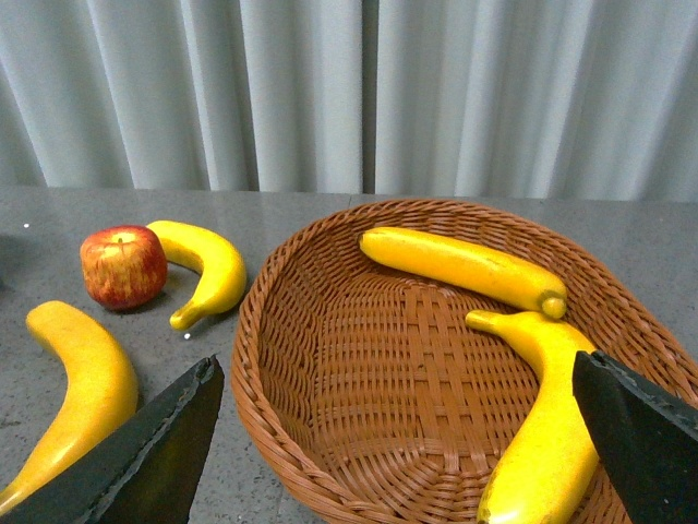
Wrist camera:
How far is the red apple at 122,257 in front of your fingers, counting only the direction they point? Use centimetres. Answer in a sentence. Measured along the approach axis, the fingertips are short of the red apple at 122,257 by 23.6 centimetres.
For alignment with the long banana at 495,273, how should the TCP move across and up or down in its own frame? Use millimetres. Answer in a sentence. In the gripper's own frame, pointing the fingers straight at the long banana at 495,273 calls for a shift of 107 millimetres to the right and 107 millimetres down.
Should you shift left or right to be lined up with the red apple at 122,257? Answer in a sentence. The side of the gripper that the red apple at 122,257 is on is the left.
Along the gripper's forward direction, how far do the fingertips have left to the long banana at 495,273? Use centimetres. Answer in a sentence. The fingertips would draw even with the long banana at 495,273 after a forward move of 22.0 centimetres.
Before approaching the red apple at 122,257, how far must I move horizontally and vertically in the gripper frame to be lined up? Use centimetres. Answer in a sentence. The in-plane displacement from the gripper axis to the red apple at 122,257 amounts to 19.6 centimetres to the left and 10.1 centimetres down.
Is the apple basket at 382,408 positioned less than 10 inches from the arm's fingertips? yes
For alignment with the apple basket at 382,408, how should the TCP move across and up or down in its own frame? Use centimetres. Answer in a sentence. Aligning the claw with the apple basket at 382,408 in the gripper's own frame takes 1.2 centimetres to the right and 14.4 centimetres down.
